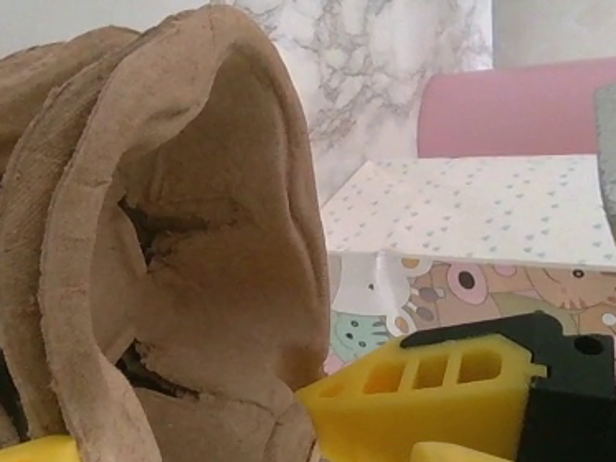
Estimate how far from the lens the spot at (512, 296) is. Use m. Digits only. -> 0.274
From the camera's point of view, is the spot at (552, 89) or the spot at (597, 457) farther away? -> spot at (552, 89)
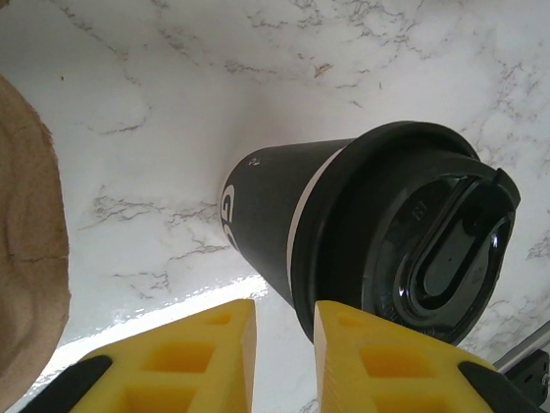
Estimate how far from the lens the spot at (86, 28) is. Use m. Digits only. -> 0.167
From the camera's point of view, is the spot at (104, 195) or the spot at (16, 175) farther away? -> spot at (104, 195)
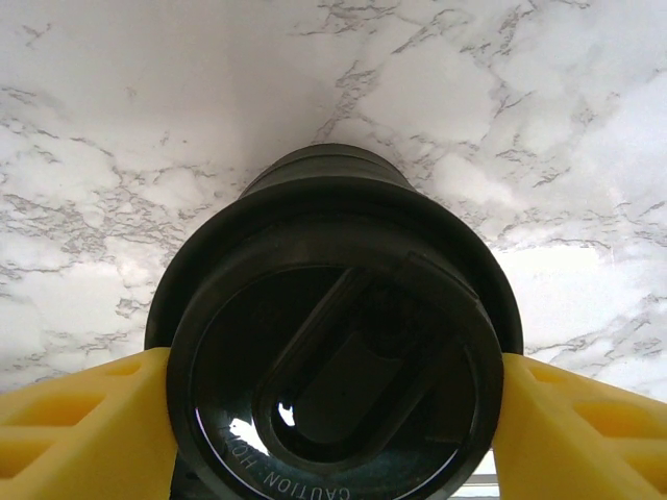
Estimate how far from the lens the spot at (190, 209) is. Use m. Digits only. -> 0.200
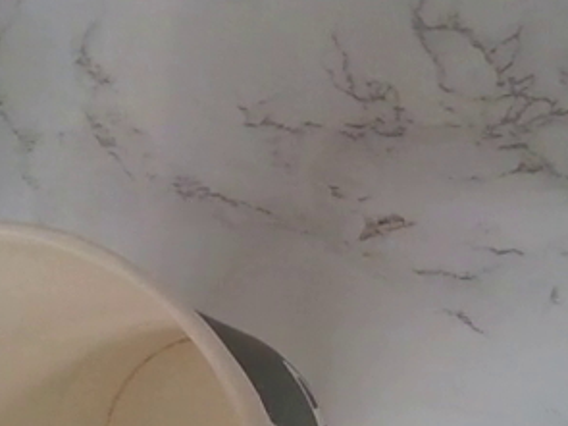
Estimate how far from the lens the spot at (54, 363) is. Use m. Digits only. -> 0.160
